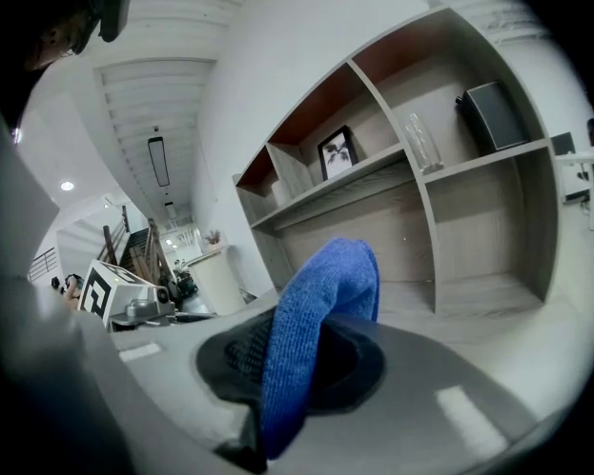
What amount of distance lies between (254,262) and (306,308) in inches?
48.63

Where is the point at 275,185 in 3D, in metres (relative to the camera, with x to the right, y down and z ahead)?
(-0.076, -0.183, 0.481)

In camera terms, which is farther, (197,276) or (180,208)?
(180,208)

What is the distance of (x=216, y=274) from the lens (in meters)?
1.15

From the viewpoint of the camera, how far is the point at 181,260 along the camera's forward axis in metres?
3.30

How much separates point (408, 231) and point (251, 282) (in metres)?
1.51

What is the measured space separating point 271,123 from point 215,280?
1.23 metres

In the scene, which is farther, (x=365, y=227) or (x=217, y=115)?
(x=217, y=115)

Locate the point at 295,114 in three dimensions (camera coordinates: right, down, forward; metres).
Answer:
(-0.005, -0.324, 0.310)

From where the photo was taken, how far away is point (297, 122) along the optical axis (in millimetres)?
344

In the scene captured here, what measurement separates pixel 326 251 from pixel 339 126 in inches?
17.28

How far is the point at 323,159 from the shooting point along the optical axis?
40.7cm

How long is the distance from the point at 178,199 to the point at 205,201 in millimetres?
2169

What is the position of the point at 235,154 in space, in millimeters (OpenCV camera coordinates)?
(-436, -584, 882)

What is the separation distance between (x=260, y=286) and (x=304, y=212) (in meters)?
1.06

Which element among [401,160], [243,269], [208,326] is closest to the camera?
[208,326]

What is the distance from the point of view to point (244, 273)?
1567 millimetres

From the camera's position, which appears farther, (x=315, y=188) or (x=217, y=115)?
(x=217, y=115)

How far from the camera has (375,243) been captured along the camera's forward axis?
0.41 m

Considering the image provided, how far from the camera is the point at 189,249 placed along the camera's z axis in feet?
11.14

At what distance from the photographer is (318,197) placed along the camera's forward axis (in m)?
0.47

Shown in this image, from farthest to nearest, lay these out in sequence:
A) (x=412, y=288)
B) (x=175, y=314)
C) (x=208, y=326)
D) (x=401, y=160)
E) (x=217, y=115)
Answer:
(x=217, y=115), (x=412, y=288), (x=401, y=160), (x=175, y=314), (x=208, y=326)

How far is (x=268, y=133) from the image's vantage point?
0.59 m
